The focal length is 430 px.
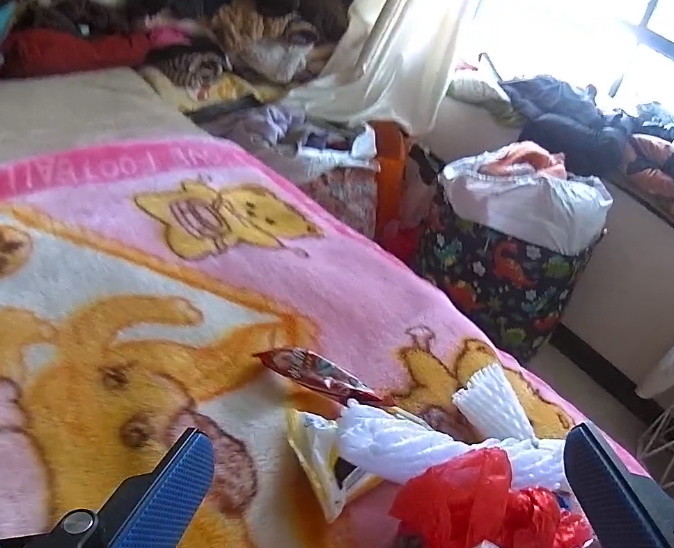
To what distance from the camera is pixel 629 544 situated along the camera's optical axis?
0.06 m

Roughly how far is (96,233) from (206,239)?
122 mm

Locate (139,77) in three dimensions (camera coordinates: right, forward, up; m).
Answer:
(-0.641, 1.170, 0.638)

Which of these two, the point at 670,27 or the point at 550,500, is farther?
the point at 670,27

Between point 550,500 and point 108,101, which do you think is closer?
point 550,500

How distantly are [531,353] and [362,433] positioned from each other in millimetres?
1234

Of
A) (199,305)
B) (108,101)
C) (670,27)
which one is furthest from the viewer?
(670,27)

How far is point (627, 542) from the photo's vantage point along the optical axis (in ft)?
0.20

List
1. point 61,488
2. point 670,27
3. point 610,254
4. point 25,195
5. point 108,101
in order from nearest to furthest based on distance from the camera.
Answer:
point 61,488, point 25,195, point 108,101, point 610,254, point 670,27

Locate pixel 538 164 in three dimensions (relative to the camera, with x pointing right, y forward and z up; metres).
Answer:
(0.559, 1.094, 0.323)

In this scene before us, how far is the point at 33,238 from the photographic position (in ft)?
1.17

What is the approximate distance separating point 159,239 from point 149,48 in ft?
3.98

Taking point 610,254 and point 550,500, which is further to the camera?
point 610,254

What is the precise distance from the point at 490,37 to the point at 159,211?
2153 mm

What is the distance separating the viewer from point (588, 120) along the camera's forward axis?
1253 mm

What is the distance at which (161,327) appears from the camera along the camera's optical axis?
31.6 centimetres

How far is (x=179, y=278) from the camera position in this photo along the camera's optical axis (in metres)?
0.38

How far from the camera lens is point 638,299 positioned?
3.981ft

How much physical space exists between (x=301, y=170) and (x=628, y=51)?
5.909ft

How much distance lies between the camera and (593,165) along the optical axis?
1.21 metres

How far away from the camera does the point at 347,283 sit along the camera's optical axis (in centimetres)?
44.6

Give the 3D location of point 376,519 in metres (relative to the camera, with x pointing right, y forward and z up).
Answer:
(0.021, 0.229, -0.147)

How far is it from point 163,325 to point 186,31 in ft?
4.46
